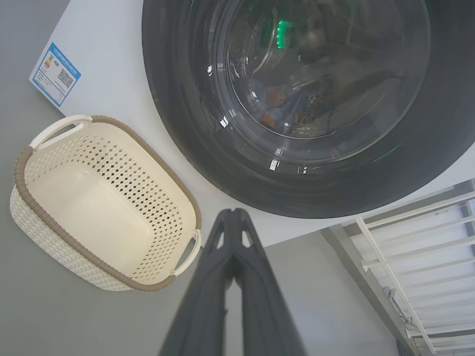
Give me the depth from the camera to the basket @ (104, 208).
Its depth is about 48.4 cm.
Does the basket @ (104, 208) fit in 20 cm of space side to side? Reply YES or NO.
NO
